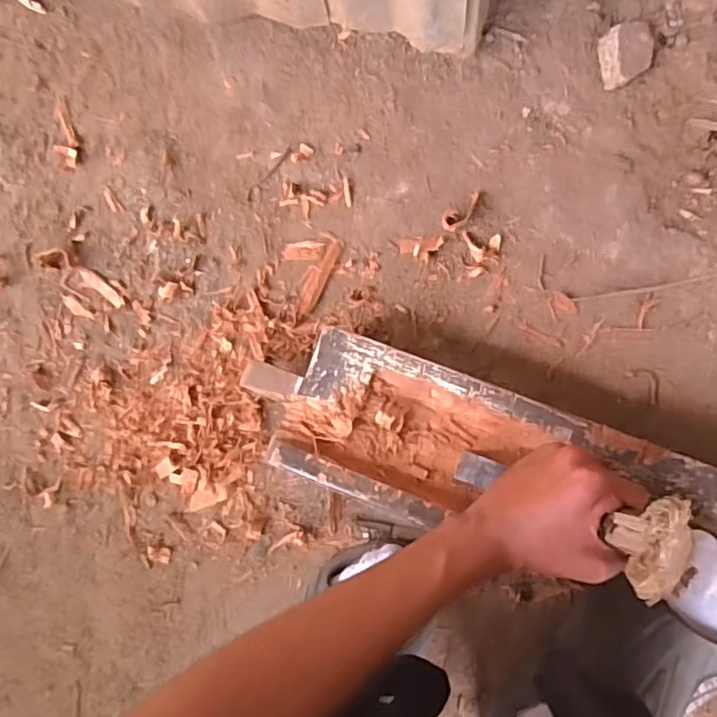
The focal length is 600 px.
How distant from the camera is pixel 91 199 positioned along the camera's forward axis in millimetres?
634

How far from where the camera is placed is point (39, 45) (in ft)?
2.119

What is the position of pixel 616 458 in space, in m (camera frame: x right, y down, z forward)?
(0.213, 0.083, 0.482)

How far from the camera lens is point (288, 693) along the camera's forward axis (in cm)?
31.4

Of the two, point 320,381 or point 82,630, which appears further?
point 82,630

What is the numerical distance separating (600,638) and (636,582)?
11.3cm

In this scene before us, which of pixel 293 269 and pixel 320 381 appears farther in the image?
pixel 293 269

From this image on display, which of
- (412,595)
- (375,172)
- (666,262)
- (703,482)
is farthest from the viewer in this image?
(375,172)

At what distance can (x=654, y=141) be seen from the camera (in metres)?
0.573

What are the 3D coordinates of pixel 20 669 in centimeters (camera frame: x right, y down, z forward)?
(-33.6, 31.0, 59.3)

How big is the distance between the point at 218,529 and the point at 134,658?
0.490 ft

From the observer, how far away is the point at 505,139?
58.4 centimetres

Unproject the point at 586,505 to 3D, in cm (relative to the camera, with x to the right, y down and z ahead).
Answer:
(15.0, 9.7, 38.6)

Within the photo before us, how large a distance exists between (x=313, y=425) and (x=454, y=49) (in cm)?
37.4

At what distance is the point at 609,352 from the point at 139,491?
1.553 ft

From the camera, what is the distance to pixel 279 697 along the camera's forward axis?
31.0 centimetres

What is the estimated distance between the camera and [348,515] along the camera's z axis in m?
0.571

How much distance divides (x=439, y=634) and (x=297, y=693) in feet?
0.883

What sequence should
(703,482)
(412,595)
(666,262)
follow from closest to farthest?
1. (412,595)
2. (703,482)
3. (666,262)

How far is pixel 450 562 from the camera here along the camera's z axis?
0.395m

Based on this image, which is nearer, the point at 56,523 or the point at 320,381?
the point at 320,381

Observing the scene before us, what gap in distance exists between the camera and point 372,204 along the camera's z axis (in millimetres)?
595

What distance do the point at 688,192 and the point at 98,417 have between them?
616mm
